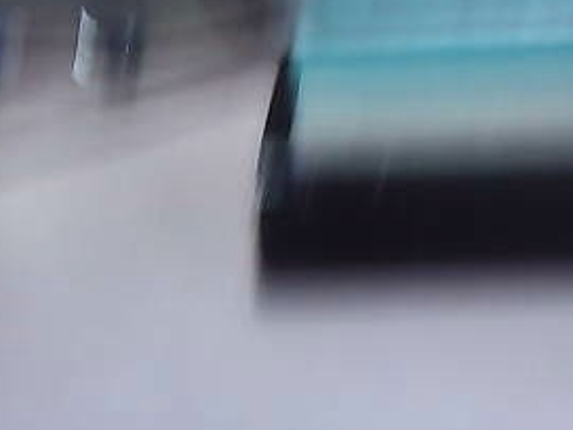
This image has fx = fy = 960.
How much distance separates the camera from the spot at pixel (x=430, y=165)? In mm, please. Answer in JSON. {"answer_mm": 429}
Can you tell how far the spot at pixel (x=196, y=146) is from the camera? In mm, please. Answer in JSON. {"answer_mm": 574}
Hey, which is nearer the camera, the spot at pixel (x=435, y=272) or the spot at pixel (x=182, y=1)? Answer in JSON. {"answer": "spot at pixel (x=435, y=272)"}
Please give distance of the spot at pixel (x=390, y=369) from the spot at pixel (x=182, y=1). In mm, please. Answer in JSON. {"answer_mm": 351}
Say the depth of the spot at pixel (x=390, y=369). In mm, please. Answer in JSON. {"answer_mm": 398}
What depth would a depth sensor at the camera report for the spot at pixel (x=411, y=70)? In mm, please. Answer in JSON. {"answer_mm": 422}
